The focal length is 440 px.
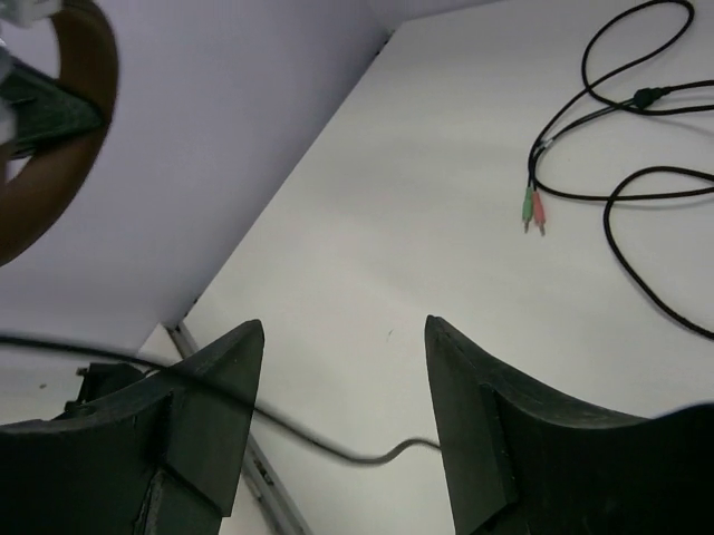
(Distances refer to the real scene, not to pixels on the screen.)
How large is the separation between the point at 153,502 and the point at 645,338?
331mm

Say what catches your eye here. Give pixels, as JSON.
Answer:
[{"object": "thin cable", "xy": [335, 446]}]

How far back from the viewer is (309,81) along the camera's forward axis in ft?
2.758

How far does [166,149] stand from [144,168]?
4.9 cm

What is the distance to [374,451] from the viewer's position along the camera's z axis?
397 mm

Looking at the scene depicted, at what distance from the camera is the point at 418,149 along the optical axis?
0.589 m

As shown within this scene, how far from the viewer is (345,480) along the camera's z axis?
1.310 ft

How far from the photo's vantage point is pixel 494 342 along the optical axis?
0.377 meters

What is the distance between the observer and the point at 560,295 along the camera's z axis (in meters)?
0.361

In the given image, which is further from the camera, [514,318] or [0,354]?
[0,354]

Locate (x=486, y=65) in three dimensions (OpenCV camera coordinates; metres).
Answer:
(0.172, -0.277, 0.590)

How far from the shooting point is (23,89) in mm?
262

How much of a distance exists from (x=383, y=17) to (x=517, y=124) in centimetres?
51.4

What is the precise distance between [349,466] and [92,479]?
0.383 meters

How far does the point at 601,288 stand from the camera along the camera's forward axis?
13.49 inches

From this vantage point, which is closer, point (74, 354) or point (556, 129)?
point (556, 129)

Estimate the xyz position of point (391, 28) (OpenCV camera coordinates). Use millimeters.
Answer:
(64, -485, 875)

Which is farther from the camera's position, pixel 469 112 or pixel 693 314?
pixel 469 112
